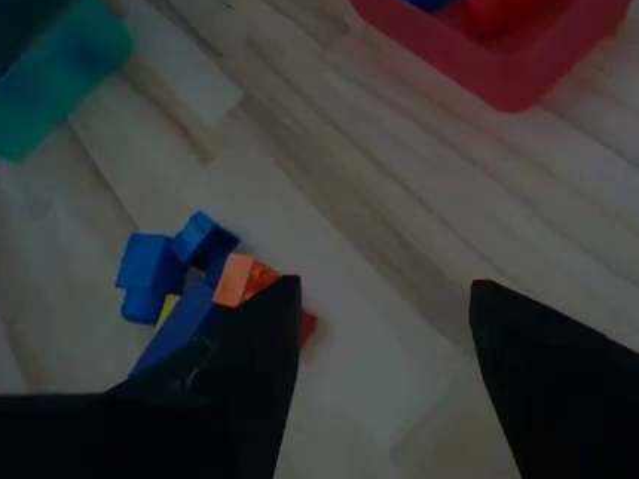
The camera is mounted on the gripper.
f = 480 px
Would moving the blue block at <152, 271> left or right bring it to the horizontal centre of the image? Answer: right
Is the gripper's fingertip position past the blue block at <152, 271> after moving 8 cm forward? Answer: nope
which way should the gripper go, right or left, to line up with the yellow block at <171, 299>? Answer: left
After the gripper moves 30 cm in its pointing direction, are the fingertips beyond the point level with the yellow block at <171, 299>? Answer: yep
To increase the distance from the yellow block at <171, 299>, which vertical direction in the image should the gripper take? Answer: up
